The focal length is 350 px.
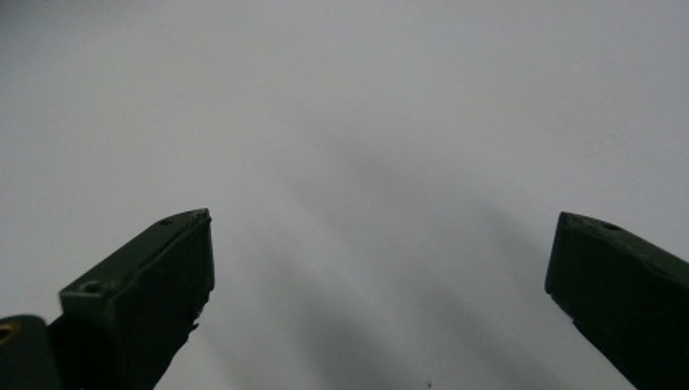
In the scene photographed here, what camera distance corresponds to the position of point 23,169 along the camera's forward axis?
0.18 m

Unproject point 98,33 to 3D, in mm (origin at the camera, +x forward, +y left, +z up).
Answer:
(230, 161, 107)

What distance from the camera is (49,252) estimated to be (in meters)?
0.15

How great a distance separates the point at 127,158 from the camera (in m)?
0.17

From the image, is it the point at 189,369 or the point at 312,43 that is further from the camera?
the point at 312,43

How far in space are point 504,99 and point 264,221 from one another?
0.412ft

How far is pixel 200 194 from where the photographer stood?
0.516ft

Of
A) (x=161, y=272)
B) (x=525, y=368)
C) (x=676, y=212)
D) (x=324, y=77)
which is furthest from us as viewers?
(x=324, y=77)

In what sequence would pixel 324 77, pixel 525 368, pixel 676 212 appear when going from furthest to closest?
pixel 324 77 → pixel 676 212 → pixel 525 368

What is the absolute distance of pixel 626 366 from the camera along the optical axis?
2.68 inches

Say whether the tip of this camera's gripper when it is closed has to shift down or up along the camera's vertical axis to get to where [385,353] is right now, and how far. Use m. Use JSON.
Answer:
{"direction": "down", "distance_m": 0.044}

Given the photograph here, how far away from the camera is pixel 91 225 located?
0.15 meters

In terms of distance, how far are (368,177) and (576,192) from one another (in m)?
0.08

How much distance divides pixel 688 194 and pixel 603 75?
6.8cm

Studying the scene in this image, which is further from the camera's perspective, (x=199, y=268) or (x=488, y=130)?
(x=488, y=130)

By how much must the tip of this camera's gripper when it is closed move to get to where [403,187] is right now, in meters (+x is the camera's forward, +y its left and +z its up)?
(0.036, -0.016, 0.012)

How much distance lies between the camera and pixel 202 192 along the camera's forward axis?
0.517 feet

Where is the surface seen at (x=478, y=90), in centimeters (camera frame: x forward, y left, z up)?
(17.2, -6.6, 5.2)

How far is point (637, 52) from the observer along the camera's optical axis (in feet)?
0.57

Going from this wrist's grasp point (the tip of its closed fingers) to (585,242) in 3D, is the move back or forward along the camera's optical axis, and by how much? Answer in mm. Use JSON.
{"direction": "back", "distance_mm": 36}

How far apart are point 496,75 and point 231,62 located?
0.473 feet

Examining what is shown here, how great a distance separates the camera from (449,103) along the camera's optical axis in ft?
0.56

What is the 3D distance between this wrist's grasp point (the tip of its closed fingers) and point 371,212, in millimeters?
32

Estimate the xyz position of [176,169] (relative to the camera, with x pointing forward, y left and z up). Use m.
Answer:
(0.166, 0.079, 0.012)

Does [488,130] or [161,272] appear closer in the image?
[161,272]

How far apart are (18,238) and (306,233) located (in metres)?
0.13

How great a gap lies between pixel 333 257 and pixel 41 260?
125mm
